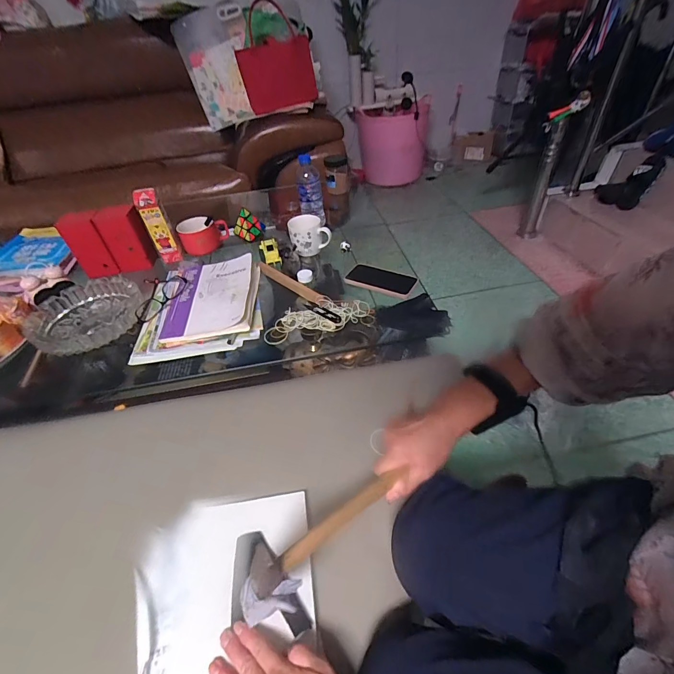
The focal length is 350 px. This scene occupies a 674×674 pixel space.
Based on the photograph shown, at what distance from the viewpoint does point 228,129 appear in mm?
1892

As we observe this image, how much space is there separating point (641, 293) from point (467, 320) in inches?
39.78

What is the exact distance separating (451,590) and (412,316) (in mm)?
427

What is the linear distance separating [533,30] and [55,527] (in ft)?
8.668

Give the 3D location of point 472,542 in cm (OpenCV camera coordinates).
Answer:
(14.6, 22.2, 37.8)

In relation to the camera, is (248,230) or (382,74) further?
(382,74)

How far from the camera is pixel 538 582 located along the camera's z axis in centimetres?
34.1

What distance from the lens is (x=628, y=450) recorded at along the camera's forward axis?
3.022ft

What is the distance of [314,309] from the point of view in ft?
2.360

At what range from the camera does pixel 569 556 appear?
1.128 ft

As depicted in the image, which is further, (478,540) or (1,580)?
(1,580)

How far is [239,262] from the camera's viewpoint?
830 mm

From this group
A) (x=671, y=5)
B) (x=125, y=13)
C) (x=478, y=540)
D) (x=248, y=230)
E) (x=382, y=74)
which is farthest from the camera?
(x=382, y=74)

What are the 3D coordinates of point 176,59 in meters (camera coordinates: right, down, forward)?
(-0.865, -1.497, 1.894)

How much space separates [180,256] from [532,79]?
92.03 inches

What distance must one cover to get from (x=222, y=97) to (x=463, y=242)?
55.49 inches

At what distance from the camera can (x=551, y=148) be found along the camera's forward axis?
143.6 centimetres

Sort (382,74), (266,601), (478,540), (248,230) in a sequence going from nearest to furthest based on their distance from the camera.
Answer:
(266,601) < (478,540) < (248,230) < (382,74)

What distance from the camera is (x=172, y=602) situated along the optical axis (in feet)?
1.375

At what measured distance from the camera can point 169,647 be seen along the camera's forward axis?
39.1cm

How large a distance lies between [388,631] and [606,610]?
0.215 m

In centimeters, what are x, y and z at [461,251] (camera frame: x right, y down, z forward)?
(57.9, -39.5, 162.8)

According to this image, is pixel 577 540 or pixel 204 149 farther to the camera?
pixel 204 149
